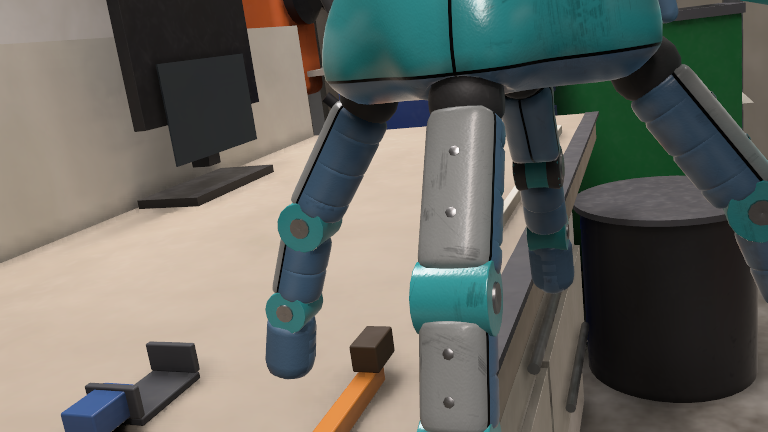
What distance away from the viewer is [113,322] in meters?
0.894

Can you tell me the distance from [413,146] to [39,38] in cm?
251.9

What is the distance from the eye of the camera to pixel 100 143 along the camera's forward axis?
151.5 cm

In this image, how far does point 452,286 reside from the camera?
12.9cm

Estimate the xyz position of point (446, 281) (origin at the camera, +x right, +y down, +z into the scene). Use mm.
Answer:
(11, 12, 130)

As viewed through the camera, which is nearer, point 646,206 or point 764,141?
point 646,206

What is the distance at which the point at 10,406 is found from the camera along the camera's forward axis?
0.697 m

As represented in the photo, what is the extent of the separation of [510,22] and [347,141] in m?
0.066

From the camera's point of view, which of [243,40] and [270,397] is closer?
[270,397]

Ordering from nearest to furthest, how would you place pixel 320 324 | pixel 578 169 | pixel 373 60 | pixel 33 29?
pixel 373 60 < pixel 320 324 < pixel 578 169 < pixel 33 29

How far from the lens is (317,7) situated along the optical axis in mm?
3704

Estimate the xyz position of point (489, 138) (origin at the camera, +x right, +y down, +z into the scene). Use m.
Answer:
(0.021, -0.015, 0.138)

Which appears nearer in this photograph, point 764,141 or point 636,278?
point 636,278

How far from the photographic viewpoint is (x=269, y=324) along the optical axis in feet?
0.715

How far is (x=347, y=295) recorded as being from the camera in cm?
88.1

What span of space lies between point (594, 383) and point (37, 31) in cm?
310.3

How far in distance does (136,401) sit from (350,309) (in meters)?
0.285

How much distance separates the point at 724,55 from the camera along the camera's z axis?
263.0 centimetres

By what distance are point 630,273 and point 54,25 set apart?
3096 mm

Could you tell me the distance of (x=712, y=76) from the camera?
2.662 meters

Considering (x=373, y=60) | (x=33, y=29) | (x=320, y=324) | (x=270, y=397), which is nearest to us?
(x=373, y=60)

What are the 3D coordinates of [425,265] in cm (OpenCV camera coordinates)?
(0.8, 0.9, 13.3)

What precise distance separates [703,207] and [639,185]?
1.256ft
